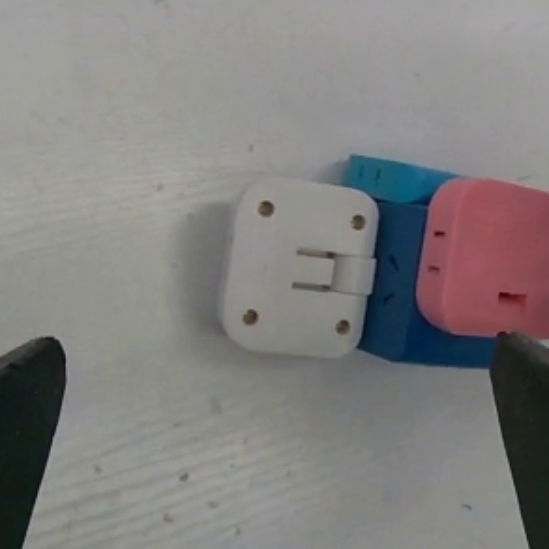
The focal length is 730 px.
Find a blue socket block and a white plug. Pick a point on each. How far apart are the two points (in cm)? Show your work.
Blue socket block: at (401, 336), depth ≈ 26.3 cm
White plug: at (296, 285), depth ≈ 27.4 cm
Offset across the image ≈ 4.2 cm
Depth offset = 27.4 - 26.3 = 1.1 cm
Total distance = √(offset across the image² + depth offset²) = √(4.2² + 1.1²) = 4.3 cm
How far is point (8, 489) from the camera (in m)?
0.120
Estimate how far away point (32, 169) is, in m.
0.262
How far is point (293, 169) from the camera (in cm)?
31.7
